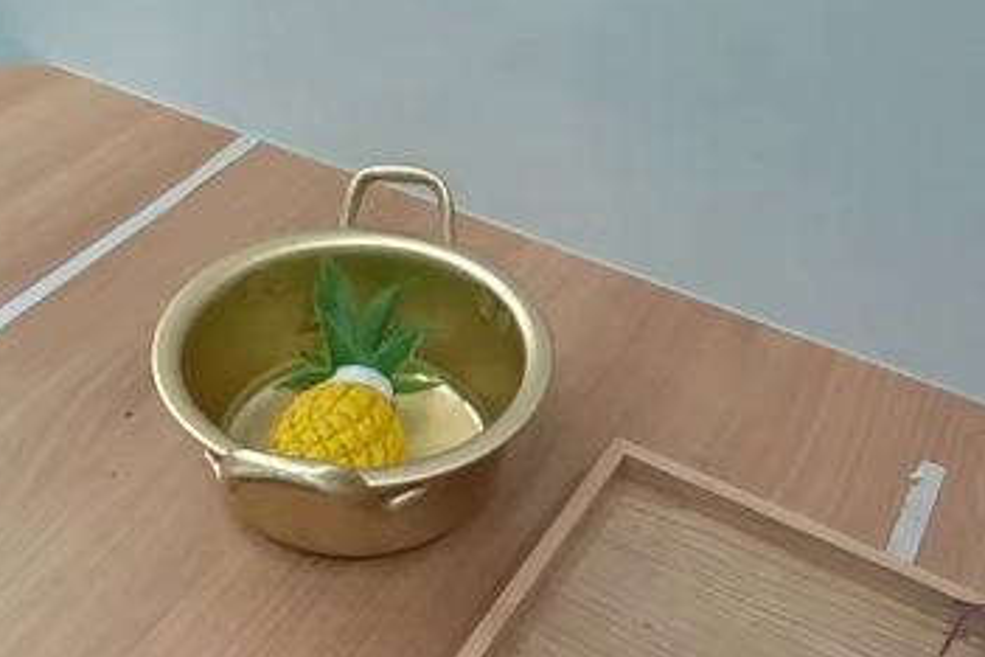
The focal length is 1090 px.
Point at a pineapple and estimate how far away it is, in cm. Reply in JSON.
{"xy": [343, 422], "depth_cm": 44.4}
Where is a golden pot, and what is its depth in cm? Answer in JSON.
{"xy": [237, 327], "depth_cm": 50.3}
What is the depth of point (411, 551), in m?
0.47
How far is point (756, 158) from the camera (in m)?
0.53
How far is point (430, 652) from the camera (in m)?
0.43
